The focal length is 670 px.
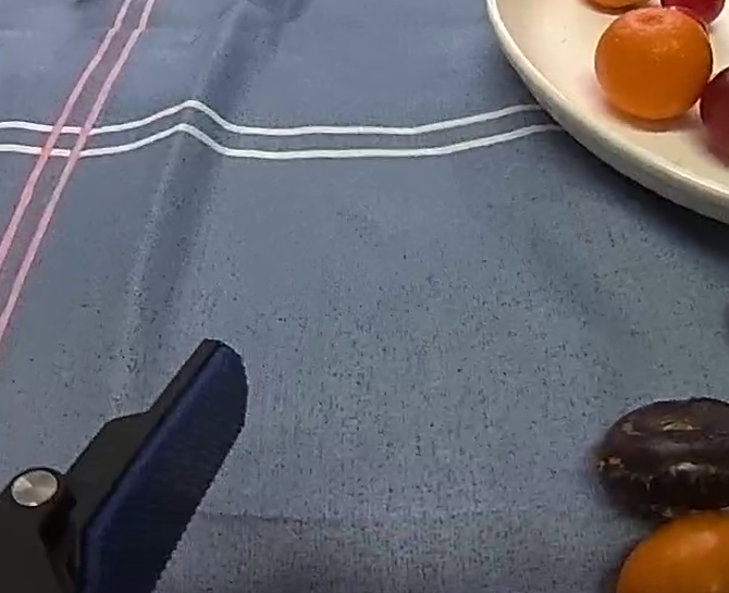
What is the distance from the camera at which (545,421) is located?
0.174 metres

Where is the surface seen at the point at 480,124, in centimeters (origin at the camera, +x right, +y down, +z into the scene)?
(4.3, -6.5, 24.5)

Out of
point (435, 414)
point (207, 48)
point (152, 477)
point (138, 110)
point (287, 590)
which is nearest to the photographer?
point (152, 477)

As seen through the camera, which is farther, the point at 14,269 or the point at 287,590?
the point at 14,269

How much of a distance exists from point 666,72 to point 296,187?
0.138m

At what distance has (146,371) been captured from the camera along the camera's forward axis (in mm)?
190

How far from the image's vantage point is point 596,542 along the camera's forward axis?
15.3 cm

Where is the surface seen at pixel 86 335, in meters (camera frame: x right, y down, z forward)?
(-0.088, 0.015, 0.198)

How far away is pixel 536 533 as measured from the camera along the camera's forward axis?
0.156 meters

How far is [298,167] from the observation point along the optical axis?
23.7 centimetres

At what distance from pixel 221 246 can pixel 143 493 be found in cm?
13.7

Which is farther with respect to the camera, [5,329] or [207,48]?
[207,48]

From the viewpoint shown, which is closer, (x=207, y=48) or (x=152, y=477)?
(x=152, y=477)

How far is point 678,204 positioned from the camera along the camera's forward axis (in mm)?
209

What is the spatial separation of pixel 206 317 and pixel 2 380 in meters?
0.072

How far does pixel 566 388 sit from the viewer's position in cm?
17.8

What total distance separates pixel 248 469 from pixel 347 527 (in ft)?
0.098

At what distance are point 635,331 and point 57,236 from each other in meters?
0.196

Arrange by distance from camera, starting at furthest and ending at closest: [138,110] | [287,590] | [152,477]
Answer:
[138,110]
[287,590]
[152,477]

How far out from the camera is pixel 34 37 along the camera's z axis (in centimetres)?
30.4

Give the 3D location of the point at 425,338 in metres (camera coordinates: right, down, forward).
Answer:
(0.017, 0.012, 0.192)

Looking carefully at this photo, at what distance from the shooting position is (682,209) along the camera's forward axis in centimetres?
20.8

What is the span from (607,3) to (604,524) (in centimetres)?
24.0
